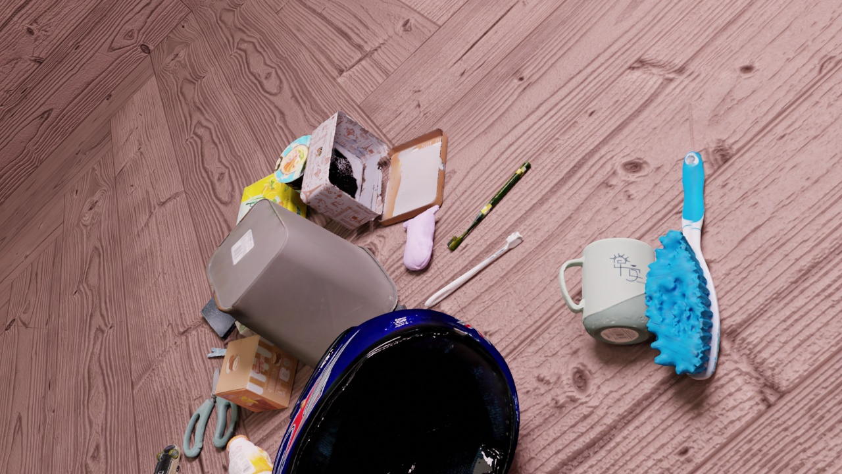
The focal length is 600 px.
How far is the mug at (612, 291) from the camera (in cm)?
71.3
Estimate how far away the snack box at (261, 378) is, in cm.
99.4
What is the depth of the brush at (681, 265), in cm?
69.9
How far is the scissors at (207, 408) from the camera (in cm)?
106.7
